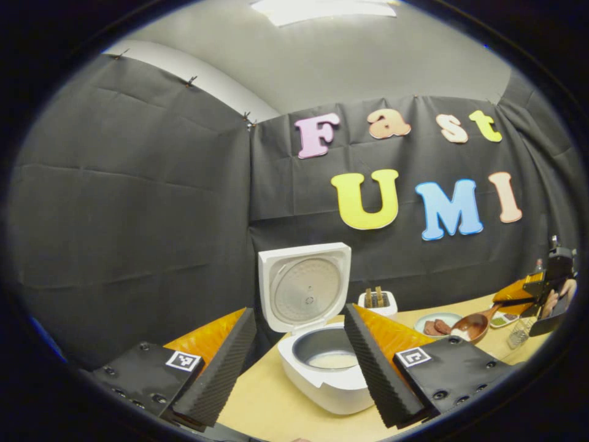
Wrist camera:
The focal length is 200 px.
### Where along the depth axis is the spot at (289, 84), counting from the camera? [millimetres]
The camera is 2191 mm from the spot at (289, 84).

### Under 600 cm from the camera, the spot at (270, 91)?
Yes.

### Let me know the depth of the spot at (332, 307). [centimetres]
Depth: 52.2 cm.

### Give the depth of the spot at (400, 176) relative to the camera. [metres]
Around 0.910 m.

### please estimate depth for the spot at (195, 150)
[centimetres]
It's 89.2 cm away.

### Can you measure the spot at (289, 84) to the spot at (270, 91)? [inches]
About 12.9 in, straight-line.

